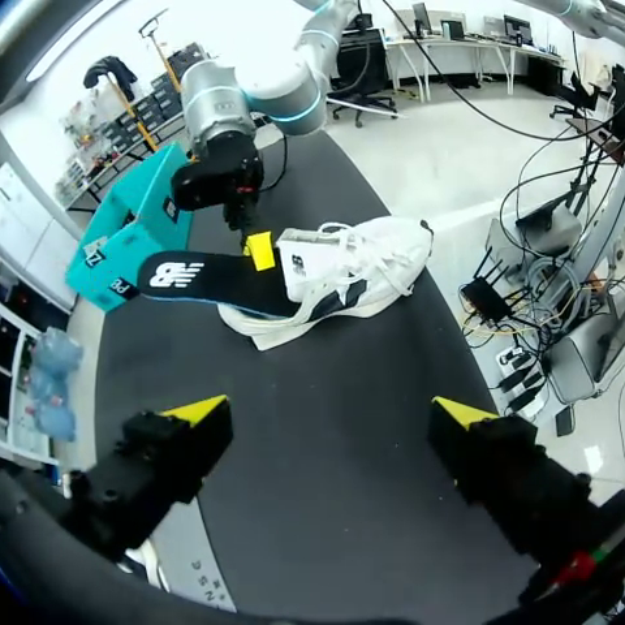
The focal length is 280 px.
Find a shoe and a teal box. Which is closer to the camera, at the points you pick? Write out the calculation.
Shoe: pixel (341, 270), depth ≈ 31.6 cm
Teal box: pixel (136, 224), depth ≈ 38.7 cm
Compare the depths: 31.6 < 38.7
Closer: shoe
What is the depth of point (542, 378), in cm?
72.1
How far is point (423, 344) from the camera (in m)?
0.324
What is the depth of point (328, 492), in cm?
26.4
